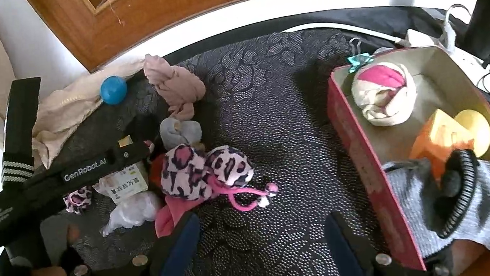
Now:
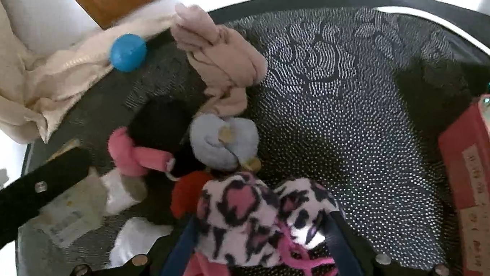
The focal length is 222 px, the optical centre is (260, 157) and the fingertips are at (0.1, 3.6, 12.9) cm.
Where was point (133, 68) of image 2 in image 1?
[119, 101]
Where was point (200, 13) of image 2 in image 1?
[160, 60]
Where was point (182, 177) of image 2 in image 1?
[156, 158]
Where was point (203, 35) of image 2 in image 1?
[163, 73]
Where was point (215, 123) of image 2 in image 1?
[172, 120]
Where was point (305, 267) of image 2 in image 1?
[228, 192]
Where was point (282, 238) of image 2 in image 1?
[210, 176]
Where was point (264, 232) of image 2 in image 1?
[198, 172]
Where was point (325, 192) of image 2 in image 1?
[237, 151]
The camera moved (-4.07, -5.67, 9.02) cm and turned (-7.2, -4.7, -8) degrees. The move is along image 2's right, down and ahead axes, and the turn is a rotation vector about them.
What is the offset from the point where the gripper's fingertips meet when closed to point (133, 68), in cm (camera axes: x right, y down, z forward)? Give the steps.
In image 1: (119, 101)
Lens distortion: too large to triangulate
Depth ≈ 24.5 cm
Right of the camera ≈ -17.1 cm
Down from the camera ≈ -12.0 cm
From the fingertips = (right, down, depth) - fingertips = (-17.1, -12.0, 24.5) - (0.1, 3.6, 12.9) = (-17.2, -15.6, 11.6) cm
Would the fingertips close on that exact spot? no
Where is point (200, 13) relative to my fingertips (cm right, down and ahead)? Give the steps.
In image 1: (160, 60)
Lens distortion: too large to triangulate
Depth ≈ 13.5 cm
Right of the camera ≈ -4.5 cm
Down from the camera ≈ -10.6 cm
From the fingertips = (right, down, depth) - fingertips = (-4.5, -10.6, 13.5) - (0.1, 3.6, 12.9) = (-4.6, -14.2, 0.6) cm
Would the fingertips close on that exact spot? no
